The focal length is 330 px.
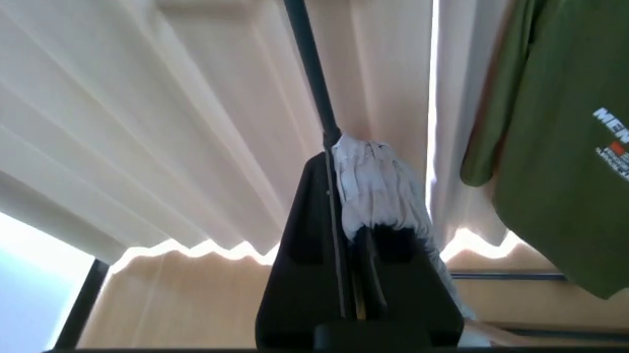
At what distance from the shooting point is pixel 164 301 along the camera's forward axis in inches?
52.79

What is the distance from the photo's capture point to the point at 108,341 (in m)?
1.29

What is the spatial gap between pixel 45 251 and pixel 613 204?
166.3 centimetres

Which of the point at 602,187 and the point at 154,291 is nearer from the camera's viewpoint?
the point at 602,187

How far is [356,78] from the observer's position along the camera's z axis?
0.55m

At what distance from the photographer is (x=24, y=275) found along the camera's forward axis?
1159 mm

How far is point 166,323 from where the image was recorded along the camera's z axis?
128.6cm

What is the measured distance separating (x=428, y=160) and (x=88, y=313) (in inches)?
57.91

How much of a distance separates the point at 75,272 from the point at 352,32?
1.49 m

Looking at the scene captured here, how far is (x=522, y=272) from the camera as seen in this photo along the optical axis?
1047mm

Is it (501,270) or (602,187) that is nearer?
(602,187)

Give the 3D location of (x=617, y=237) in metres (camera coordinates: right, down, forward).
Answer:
(0.476, 0.097, 0.517)

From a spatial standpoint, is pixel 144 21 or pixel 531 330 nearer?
pixel 144 21

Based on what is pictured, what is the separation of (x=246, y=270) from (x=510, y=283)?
0.94 meters

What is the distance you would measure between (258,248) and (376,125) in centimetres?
77.8

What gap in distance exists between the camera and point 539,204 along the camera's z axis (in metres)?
0.64

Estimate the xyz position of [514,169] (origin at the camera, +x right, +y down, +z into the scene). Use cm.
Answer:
(39.0, -1.3, 64.1)

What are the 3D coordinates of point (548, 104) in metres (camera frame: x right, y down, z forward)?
(0.353, -0.108, 0.496)

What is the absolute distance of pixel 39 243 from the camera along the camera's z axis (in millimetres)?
1223

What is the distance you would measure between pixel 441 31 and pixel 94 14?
489 mm

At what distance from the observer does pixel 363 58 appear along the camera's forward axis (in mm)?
507

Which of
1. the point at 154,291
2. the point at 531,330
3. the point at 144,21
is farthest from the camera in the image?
the point at 154,291

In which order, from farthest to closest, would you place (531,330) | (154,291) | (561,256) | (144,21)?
(154,291)
(531,330)
(561,256)
(144,21)
